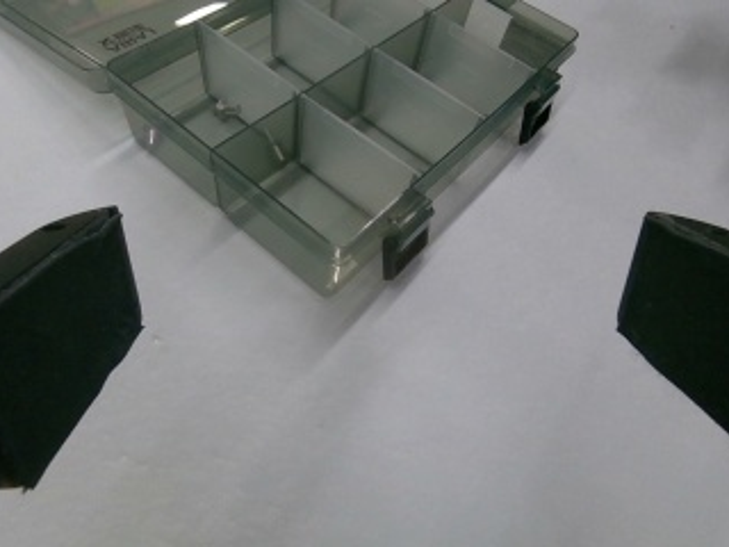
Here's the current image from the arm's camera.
<question>Looking at this photo, would you say the spot at pixel [645, 85] is nearer to the camera than the spot at pixel [705, 422]?
1. No
2. Yes</question>
<answer>1</answer>
<question>How far does the camera sit from the spot at pixel [613, 491]?
1. 9.7 cm
2. 18.3 cm</question>
<answer>2</answer>
<question>Estimate how far from the lens the spot at pixel [71, 192] is.
1. 21.2 cm
2. 30.7 cm</question>
<answer>1</answer>
